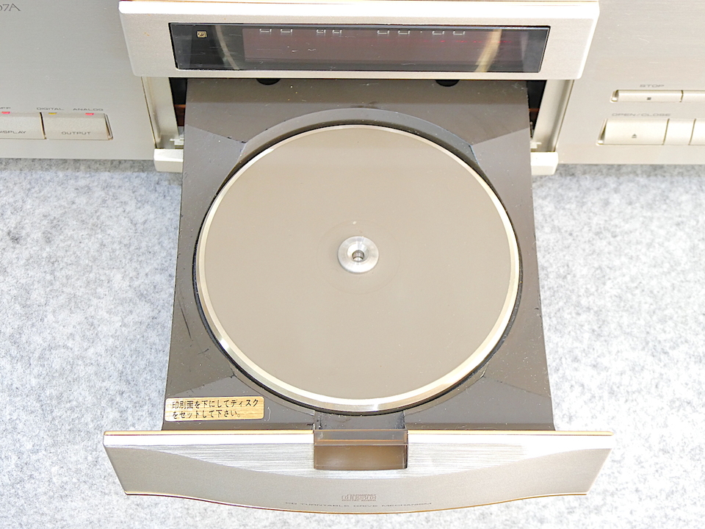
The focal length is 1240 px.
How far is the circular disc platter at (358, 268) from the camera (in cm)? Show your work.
Endpoints: (195, 268), (518, 268)
Real span ≈ 11.9 cm
Span in the image = 518 - 195 = 323 px
Distance = focal length × real span / span in the image = 1240 × 11.9 / 323 = 45.7 cm
